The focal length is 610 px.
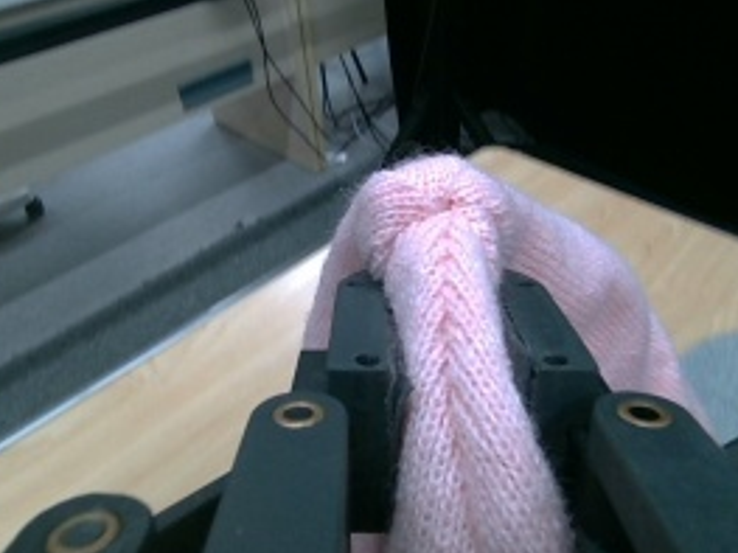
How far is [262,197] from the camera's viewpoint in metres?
1.778

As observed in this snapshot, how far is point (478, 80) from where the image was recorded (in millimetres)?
1639

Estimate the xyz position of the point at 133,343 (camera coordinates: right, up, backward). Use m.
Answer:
(-0.527, -0.151, -1.362)

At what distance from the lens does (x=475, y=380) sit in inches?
3.25

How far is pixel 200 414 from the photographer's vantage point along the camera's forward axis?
48.3 centimetres

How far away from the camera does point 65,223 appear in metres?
1.734

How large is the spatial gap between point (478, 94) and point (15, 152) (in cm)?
113.2

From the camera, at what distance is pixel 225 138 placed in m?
2.052

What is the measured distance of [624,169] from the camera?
1455 millimetres

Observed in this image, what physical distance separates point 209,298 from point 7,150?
1.704 ft

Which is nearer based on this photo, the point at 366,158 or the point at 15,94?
the point at 15,94

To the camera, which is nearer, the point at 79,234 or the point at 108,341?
the point at 108,341

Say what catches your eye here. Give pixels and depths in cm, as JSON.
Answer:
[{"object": "bunched knit", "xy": [453, 369], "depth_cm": 8.4}]

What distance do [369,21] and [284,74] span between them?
32.3 cm

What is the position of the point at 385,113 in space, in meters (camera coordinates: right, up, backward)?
(0.059, 0.563, -2.117)

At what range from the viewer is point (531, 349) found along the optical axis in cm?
8.4

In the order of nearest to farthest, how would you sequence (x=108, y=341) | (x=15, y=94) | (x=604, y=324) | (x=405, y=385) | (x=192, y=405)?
(x=405, y=385) → (x=604, y=324) → (x=192, y=405) → (x=15, y=94) → (x=108, y=341)

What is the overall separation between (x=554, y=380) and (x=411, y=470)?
0.022 m
